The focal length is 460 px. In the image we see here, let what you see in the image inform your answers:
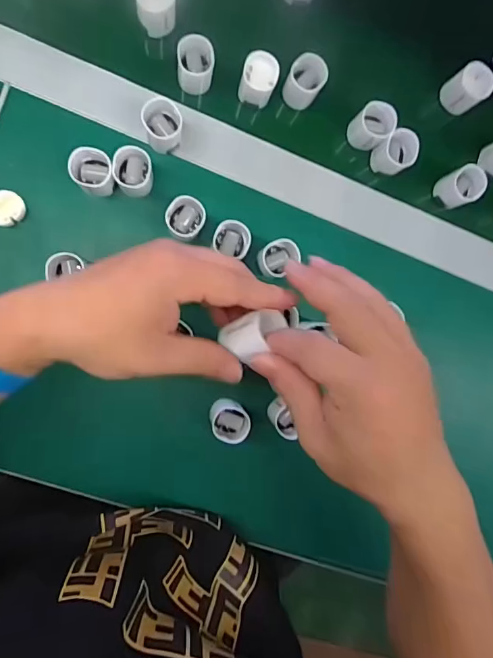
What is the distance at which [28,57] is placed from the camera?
14.43 inches

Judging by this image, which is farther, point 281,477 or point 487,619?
point 281,477

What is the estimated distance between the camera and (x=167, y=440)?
0.418 meters

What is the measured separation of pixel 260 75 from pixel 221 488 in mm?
353

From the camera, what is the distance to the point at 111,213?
1.271 feet

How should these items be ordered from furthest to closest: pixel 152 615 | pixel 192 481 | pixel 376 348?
1. pixel 192 481
2. pixel 152 615
3. pixel 376 348

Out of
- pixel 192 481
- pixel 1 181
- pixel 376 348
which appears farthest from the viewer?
pixel 192 481

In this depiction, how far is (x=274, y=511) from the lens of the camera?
0.417 metres

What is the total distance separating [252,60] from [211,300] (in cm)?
23.1

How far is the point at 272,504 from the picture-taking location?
0.418m

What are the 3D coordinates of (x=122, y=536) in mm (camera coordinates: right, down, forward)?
(-91, 151, 339)

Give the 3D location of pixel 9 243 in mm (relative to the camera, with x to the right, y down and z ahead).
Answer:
(-192, -69, 377)

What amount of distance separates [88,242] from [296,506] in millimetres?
296

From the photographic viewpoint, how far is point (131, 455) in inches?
16.34

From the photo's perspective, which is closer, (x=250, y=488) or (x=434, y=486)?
(x=434, y=486)

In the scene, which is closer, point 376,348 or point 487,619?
point 376,348

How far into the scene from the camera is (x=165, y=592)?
1.056ft

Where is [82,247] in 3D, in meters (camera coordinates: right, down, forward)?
(-0.138, -0.068, 0.389)

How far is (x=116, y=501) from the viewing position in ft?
1.318

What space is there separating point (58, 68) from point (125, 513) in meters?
0.366

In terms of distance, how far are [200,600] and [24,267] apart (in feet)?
0.967

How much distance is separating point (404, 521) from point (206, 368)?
0.472 feet

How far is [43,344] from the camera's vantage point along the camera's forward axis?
252 millimetres
